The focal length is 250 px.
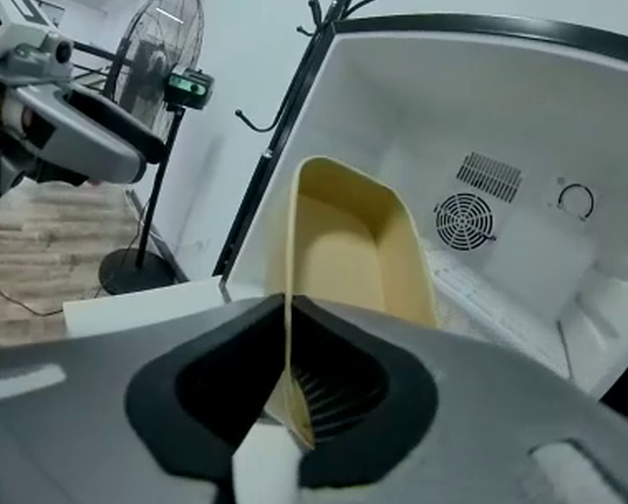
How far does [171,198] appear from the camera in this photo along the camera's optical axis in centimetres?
134.7

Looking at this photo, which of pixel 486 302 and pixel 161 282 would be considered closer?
pixel 486 302

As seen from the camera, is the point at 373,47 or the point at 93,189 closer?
the point at 373,47

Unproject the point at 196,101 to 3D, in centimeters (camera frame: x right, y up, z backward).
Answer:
(-48.2, 59.0, -82.1)

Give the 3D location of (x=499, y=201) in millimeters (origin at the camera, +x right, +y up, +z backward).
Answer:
(255, 53, -303)

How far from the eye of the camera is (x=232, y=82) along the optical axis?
964 mm

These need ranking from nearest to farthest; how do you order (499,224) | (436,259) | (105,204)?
(499,224), (436,259), (105,204)

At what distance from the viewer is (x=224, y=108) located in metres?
1.011

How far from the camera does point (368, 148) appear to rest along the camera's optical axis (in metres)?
0.385

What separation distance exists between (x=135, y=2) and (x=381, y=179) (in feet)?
13.610

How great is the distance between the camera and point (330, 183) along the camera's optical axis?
17.6cm

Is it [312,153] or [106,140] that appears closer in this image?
[106,140]

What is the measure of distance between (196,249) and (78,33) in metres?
4.522

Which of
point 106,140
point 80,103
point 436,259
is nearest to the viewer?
point 106,140

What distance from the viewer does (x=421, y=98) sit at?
0.997 ft

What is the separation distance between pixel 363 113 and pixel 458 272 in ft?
0.887

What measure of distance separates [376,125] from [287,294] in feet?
1.140

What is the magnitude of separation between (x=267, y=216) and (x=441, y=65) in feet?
0.951

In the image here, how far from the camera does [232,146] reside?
1009mm

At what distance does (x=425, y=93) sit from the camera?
28.4 cm

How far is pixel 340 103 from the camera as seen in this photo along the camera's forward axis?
30.3 cm

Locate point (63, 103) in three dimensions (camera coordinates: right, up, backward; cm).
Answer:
(-15.8, 8.1, -9.3)

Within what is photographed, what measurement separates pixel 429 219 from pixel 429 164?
88 millimetres
